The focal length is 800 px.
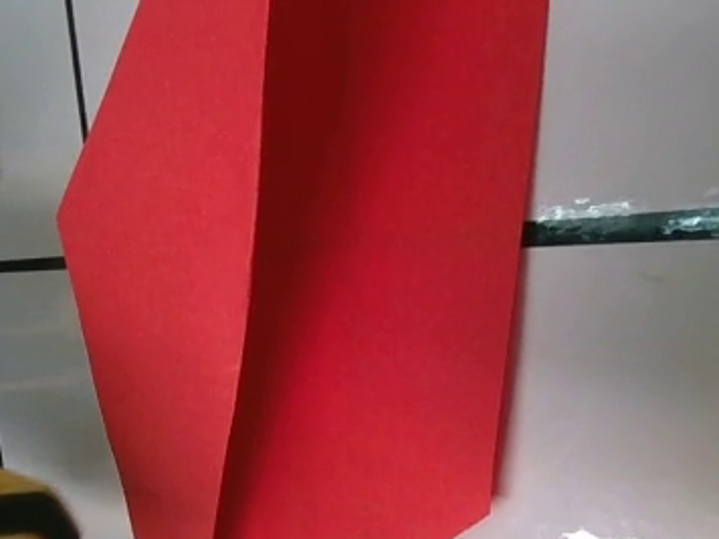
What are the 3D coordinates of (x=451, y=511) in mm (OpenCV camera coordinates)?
(16, 43, 137)

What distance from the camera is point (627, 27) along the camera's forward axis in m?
0.107

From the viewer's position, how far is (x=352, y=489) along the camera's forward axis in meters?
0.154

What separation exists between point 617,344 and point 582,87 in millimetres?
37

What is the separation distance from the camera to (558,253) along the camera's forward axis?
0.118m

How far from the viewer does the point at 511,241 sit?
0.403ft

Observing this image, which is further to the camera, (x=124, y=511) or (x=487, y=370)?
(x=124, y=511)

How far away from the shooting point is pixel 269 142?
0.525 feet

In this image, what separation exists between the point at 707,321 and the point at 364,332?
0.064 metres

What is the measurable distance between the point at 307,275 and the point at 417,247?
28mm

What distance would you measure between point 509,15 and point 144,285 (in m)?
0.084

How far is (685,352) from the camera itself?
10.5 cm

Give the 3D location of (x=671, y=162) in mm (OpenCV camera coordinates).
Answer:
(41, -14, 104)

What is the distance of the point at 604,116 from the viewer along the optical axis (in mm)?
111

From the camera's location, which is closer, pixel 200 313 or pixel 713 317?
pixel 713 317

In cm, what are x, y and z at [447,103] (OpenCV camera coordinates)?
(1.4, -2.6, 13.0)

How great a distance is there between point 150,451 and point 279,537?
0.111 feet

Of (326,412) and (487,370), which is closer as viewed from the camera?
(487,370)

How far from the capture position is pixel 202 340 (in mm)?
154

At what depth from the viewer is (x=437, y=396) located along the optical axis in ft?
0.448

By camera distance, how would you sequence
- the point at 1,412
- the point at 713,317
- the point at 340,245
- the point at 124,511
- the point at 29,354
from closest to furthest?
the point at 713,317 → the point at 340,245 → the point at 124,511 → the point at 29,354 → the point at 1,412

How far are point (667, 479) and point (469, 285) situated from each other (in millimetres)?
43

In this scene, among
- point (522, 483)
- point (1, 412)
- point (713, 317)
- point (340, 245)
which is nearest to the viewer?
point (713, 317)
